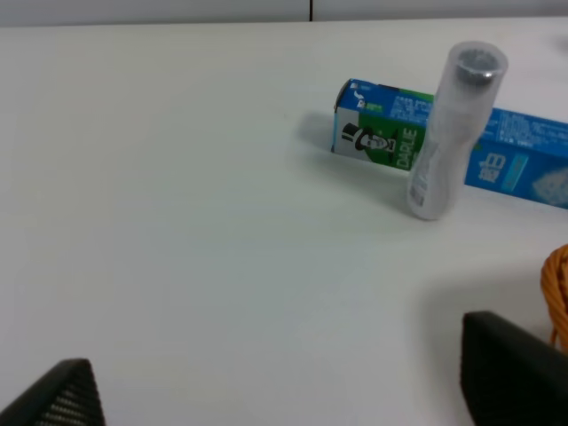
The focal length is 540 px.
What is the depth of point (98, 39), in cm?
57.0
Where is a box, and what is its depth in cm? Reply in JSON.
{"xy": [519, 155], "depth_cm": 39.7}
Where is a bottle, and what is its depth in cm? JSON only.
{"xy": [476, 66], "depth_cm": 31.4}
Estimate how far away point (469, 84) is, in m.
0.32
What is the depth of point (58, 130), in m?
0.48
